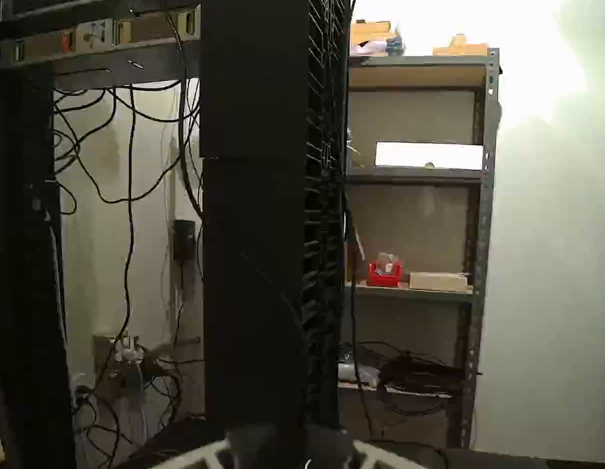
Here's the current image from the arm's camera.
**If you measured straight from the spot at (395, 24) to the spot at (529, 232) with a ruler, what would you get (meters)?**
approximately 0.92 m

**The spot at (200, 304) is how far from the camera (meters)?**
approximately 2.07 m

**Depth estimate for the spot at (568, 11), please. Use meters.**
approximately 1.72 m

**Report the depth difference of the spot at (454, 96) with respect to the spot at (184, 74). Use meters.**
approximately 0.88 m

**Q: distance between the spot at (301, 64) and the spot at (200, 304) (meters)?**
approximately 1.60 m

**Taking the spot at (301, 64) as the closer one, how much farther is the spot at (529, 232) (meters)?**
approximately 1.16 m

